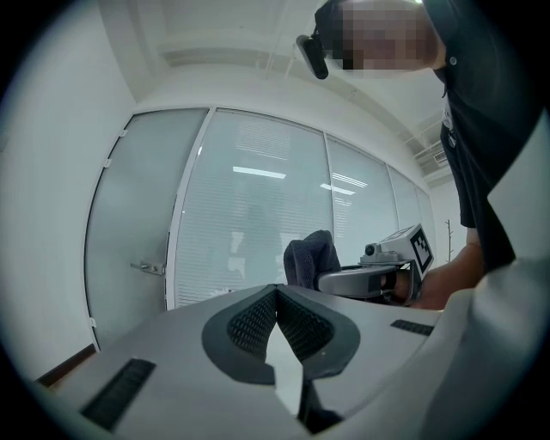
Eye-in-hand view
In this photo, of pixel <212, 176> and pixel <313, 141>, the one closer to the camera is pixel <212, 176>.
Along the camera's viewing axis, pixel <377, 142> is 55.8 in out.
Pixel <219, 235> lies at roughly 29.8 in from the camera.
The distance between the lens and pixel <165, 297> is 22.9 in.
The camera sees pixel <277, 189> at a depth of 35.3 in.
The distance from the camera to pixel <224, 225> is 30.4 in.
